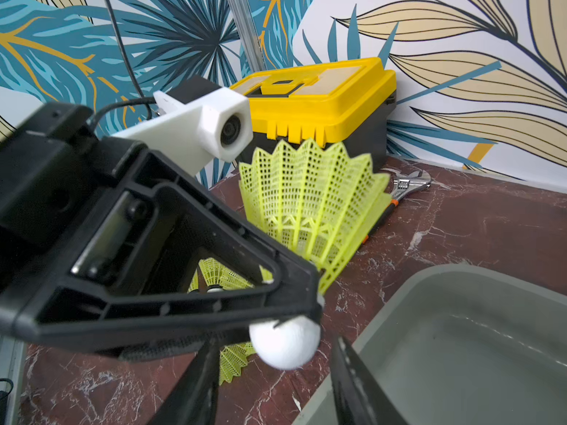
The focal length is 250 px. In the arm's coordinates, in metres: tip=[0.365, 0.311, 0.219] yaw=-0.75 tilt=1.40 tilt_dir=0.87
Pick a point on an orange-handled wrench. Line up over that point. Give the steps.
Orange-handled wrench: pixel (406, 185)
Where the gripper would land: (275, 347)
Offset right in the picture ≈ 0.177 m
Offset up in the picture ≈ 0.303 m
Picture right, in the arm's axes = (cos(yaw), sin(yaw)) = (cos(-0.75), sin(-0.75)) = (0.732, -0.682)
Picture up, in the arm's axes = (-sin(yaw), cos(yaw)) = (0.682, 0.732)
Move = offset right × picture right + offset up × picture up = 0.177 × (0.732, -0.682) + 0.303 × (0.682, 0.732) = (0.336, 0.101) m
New position = tip + move = (0.365, 0.311) + (0.336, 0.101) = (0.701, 0.412) m
Distance to move = √(0.336² + 0.101²) = 0.351 m
Lined up before the move (within 0.02 m)? 0.351 ≥ 0.02, so no
